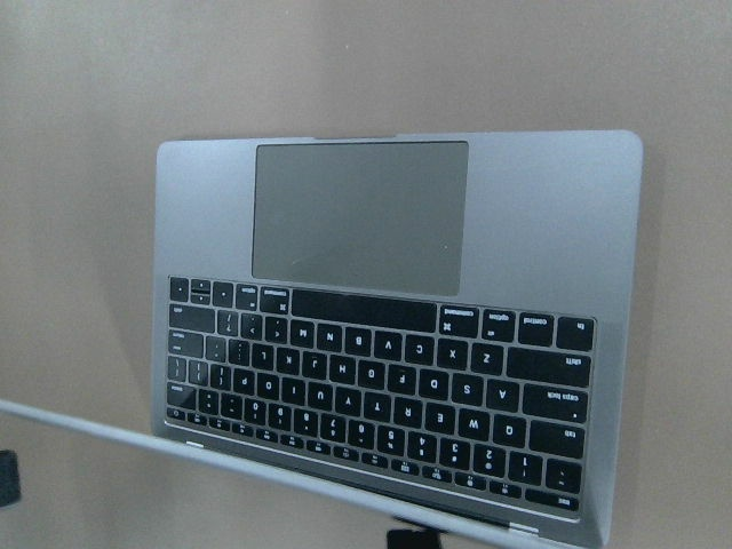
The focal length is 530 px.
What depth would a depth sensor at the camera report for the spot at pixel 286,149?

About 13.1 inches.

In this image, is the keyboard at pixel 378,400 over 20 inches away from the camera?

No.

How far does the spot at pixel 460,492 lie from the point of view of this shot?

About 11.7 inches.

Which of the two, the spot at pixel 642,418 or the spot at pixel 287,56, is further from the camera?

The spot at pixel 287,56.

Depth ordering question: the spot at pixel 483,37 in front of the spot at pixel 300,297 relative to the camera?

Yes.

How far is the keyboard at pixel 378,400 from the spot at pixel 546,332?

About 4.1 inches.

